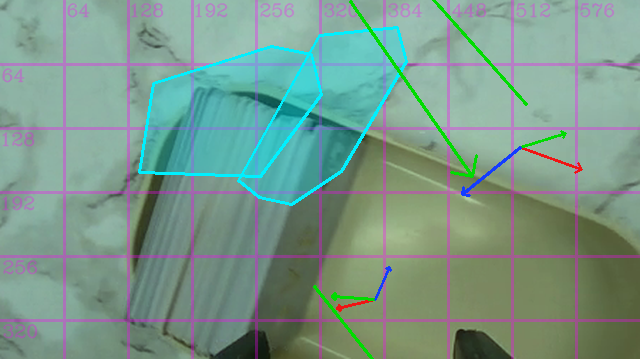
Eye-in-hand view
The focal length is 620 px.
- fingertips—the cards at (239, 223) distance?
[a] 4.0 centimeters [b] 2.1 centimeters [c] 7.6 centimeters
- [c] 7.6 centimeters
